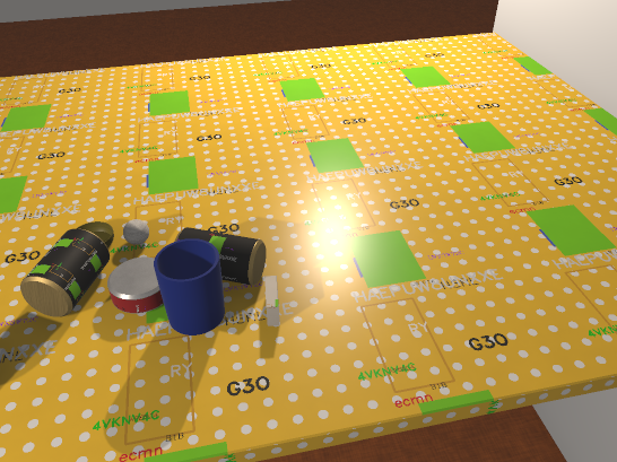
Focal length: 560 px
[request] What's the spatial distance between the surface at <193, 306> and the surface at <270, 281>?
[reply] about 11.3 centimetres
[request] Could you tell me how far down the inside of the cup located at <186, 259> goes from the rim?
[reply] about 9.3 centimetres
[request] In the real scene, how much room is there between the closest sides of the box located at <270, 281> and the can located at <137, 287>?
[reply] about 13.4 centimetres
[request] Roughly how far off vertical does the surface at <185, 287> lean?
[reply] about 0 degrees
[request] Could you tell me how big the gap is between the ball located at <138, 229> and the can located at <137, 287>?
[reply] about 5.8 centimetres
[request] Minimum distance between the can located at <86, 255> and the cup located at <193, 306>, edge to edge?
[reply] about 11.3 centimetres
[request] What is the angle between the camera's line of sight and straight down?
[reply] about 51 degrees
